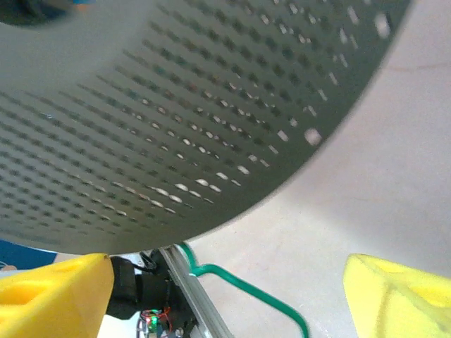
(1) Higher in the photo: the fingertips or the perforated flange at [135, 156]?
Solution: The perforated flange at [135, 156].
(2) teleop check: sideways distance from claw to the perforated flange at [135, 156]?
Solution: Left: 1.0 inches.
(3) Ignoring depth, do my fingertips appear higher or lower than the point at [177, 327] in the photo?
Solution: Higher.
